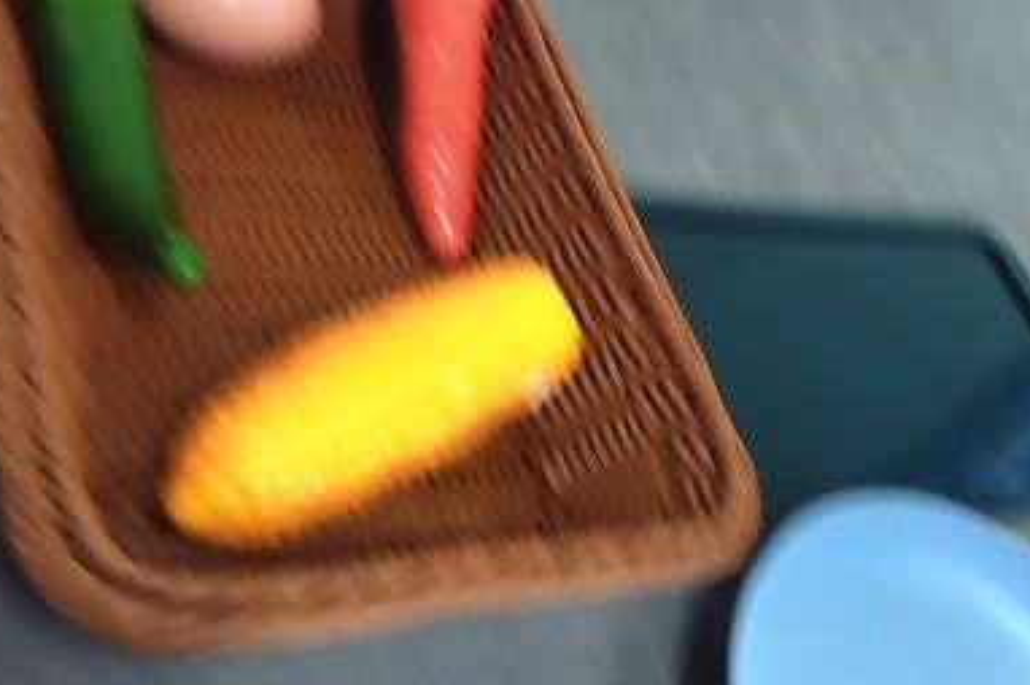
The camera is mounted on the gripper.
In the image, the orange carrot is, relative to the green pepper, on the right.
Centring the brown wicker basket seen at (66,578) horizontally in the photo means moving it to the right.
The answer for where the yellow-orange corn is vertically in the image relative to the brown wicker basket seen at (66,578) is up.
